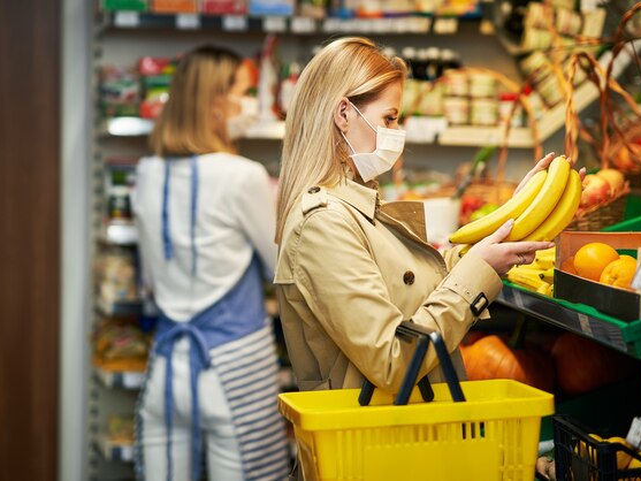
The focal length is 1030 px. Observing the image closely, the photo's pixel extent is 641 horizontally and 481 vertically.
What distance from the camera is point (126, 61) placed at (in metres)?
4.99

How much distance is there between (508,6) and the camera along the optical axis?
438 centimetres

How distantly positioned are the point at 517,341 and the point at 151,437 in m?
1.61

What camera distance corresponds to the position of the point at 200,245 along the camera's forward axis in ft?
12.8

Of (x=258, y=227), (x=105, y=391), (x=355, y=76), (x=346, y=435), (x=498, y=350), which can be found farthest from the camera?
(x=105, y=391)

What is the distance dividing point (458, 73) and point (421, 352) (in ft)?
8.43

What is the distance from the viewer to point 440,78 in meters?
4.32

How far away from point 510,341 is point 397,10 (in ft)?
6.41

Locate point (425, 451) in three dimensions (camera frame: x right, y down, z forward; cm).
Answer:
(20, 40, 196)

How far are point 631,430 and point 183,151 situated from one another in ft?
8.09

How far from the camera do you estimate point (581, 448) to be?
209 centimetres

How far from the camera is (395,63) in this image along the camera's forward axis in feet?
8.02

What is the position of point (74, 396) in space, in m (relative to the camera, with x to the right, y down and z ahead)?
(-1.23, 0.78, 5.15)

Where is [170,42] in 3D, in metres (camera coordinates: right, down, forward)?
(-0.73, -0.97, 5.03)

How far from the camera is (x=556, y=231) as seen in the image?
7.74 feet

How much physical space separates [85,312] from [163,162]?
4.70ft

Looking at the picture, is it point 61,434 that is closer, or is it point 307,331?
point 307,331

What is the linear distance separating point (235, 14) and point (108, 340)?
1588 mm

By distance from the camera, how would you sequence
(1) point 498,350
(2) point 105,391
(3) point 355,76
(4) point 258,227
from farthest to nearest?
(2) point 105,391, (4) point 258,227, (1) point 498,350, (3) point 355,76

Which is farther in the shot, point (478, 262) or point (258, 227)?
point (258, 227)

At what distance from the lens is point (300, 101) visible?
2333 mm

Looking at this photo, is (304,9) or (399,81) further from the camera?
(304,9)

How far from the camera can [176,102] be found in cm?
402
